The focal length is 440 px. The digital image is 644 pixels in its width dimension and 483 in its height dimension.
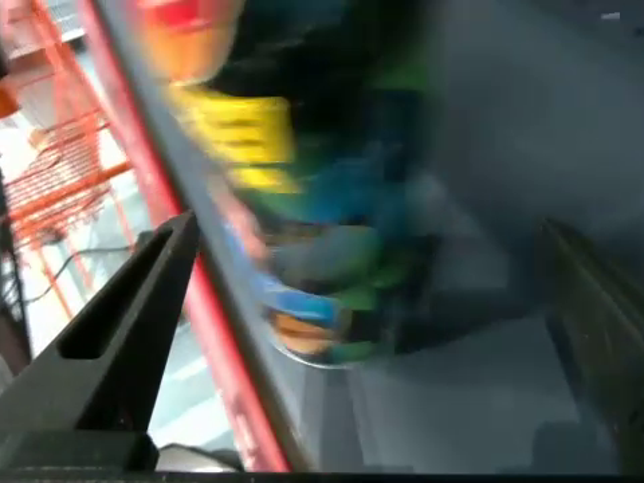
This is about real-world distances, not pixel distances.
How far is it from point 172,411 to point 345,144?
1232mm

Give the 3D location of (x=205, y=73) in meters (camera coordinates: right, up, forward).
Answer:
(-0.019, 0.028, 0.072)

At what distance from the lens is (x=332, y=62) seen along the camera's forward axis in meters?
0.07

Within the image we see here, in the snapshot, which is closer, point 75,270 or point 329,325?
point 329,325

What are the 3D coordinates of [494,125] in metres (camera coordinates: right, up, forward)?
(0.109, 0.073, 0.272)

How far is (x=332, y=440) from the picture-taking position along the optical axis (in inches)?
6.95

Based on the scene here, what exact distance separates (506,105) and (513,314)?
0.15 m

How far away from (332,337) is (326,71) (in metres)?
0.10

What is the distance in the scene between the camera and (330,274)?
11.9 centimetres

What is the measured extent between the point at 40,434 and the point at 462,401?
15.7 centimetres

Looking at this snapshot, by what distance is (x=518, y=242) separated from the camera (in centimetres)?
22.1

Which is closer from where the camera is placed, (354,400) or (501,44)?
(354,400)

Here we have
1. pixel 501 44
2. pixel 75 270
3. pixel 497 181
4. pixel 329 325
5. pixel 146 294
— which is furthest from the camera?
pixel 75 270

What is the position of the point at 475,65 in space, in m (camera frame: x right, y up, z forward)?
(0.111, 0.128, 0.311)

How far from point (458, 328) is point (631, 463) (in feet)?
0.39

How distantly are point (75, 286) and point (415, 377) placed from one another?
1.34 meters

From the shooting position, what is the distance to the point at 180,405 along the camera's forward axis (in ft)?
3.79

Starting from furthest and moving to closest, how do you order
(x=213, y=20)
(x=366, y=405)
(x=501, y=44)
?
(x=501, y=44) → (x=366, y=405) → (x=213, y=20)

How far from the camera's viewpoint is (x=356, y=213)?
101 millimetres

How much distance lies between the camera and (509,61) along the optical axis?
1.017 ft

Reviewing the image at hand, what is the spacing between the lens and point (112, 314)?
0.289ft

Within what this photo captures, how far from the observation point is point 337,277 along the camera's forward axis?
4.75 inches

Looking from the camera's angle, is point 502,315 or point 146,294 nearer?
point 146,294
